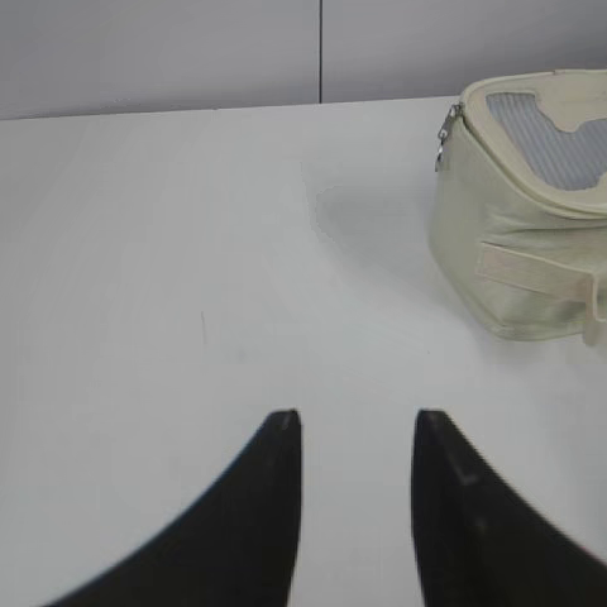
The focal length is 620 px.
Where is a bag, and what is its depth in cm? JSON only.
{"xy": [570, 242], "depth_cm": 40.7}
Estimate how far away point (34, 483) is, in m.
0.377
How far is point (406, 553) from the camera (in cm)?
35.1
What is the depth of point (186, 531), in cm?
7.7
